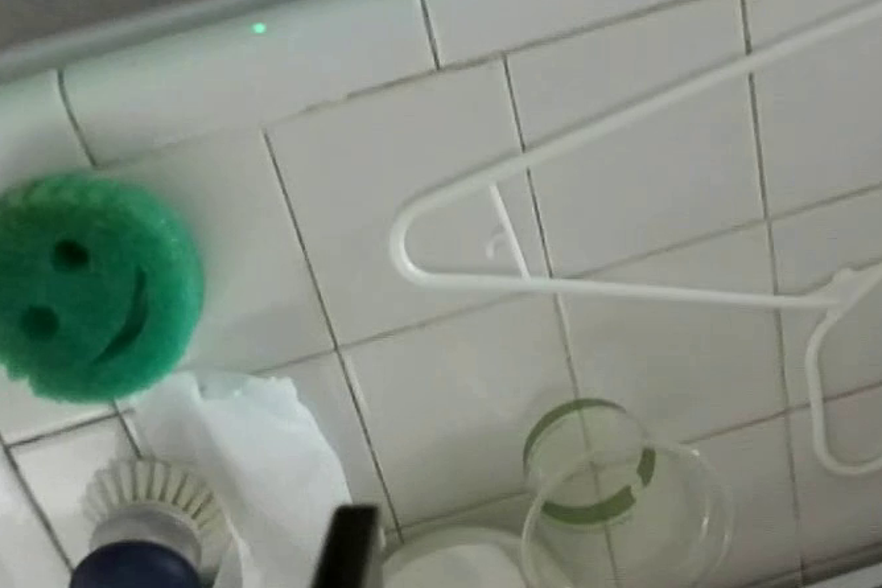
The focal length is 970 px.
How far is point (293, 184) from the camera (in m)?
0.443
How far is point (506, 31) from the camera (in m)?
0.427
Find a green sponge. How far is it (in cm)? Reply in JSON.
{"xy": [81, 287], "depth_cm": 41.2}
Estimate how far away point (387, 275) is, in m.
0.467
